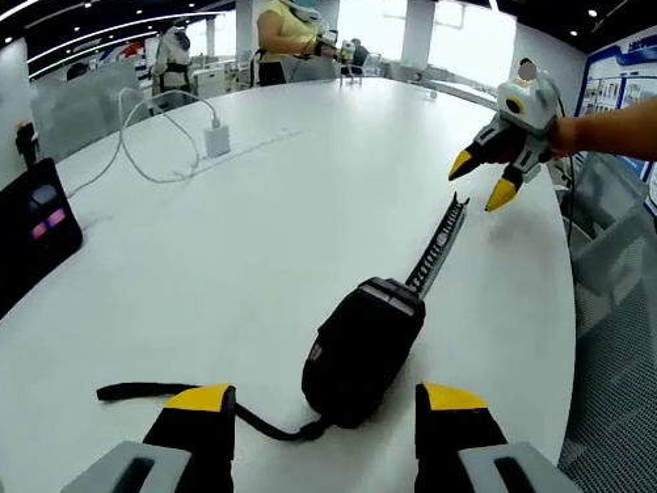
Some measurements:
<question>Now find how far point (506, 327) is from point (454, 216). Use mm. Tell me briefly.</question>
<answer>I'd say 167 mm.</answer>
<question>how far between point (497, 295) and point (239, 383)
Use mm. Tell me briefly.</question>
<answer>I'd say 266 mm.</answer>
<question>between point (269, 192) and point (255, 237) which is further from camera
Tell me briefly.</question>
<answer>That's point (269, 192).</answer>
